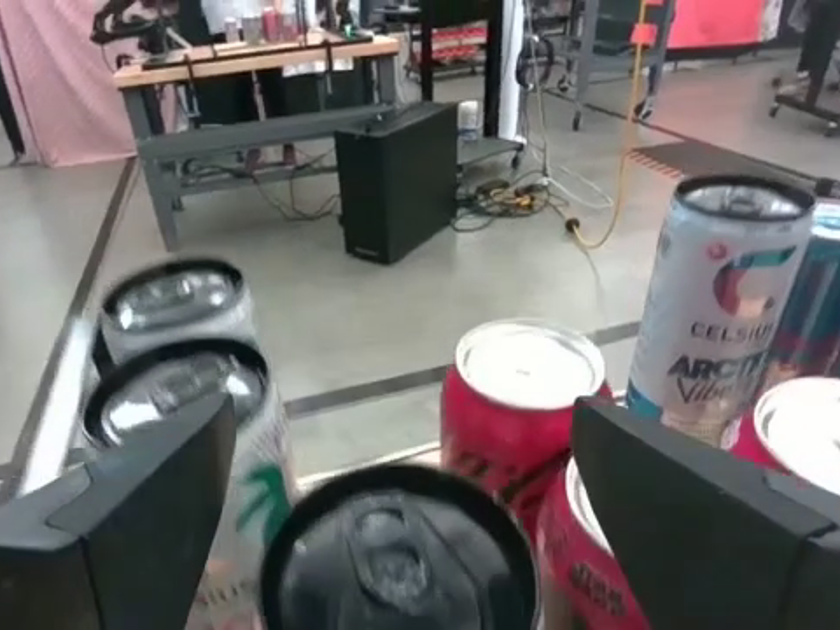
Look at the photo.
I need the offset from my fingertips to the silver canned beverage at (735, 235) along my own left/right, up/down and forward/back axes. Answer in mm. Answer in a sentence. To touch the silver canned beverage at (735, 235), the robot must shift its gripper 147 mm right, 9 mm up and 133 mm forward.
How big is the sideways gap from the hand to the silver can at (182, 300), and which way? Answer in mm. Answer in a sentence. To line the gripper up with the silver can at (182, 300), it needs to move 72 mm left.
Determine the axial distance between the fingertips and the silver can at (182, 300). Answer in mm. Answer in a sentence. Only counting the approach direction, the silver can at (182, 300) is forward of the fingertip plane by 97 mm.
